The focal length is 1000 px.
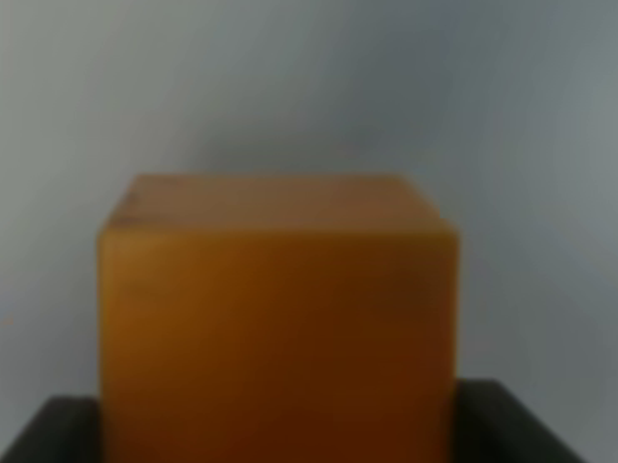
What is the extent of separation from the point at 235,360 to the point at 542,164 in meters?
0.122

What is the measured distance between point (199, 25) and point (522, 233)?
0.081 meters

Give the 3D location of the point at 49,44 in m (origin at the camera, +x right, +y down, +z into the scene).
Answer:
(-0.049, -0.035, 0.186)

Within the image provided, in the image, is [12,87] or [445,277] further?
[12,87]

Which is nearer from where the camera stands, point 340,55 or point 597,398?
point 340,55

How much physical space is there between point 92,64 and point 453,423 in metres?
0.107

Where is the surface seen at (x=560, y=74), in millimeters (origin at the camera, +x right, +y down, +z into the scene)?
(52, -33, 214)

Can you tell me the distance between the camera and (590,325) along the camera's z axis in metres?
0.226

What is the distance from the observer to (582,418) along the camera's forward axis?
0.753ft

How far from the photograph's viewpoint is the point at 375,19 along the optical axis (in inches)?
7.93

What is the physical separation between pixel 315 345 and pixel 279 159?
93 mm

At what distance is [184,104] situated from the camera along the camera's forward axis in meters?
0.194

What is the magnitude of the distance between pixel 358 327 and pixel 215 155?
9.2 centimetres

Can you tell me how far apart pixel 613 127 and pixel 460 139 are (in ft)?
0.111

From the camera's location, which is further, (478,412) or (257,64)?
(257,64)

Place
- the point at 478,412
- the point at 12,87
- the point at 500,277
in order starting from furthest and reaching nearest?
the point at 500,277 > the point at 12,87 > the point at 478,412

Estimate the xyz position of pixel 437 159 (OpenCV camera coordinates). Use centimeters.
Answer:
(2.6, -1.5, 21.0)

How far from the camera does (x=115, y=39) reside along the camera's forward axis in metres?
0.189

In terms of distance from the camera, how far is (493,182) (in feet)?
0.702

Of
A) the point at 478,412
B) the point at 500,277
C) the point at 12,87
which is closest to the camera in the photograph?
the point at 478,412

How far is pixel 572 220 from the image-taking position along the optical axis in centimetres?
22.0

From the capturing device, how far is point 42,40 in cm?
18.5

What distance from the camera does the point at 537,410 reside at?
0.226 m
